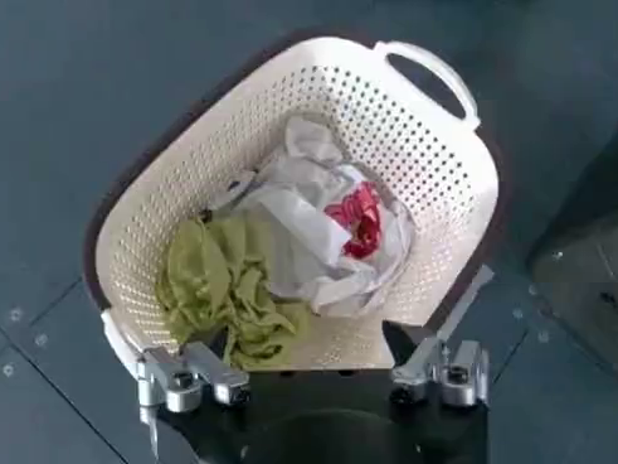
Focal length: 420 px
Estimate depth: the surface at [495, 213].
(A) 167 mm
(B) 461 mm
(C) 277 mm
B

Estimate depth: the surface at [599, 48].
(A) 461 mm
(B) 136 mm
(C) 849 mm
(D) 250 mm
C

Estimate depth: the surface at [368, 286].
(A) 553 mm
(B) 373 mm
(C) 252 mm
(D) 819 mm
A

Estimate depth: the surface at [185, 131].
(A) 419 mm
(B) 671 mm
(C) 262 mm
A

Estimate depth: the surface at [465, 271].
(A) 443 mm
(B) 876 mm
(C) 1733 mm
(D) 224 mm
A

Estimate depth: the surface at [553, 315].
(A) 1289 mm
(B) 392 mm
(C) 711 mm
C

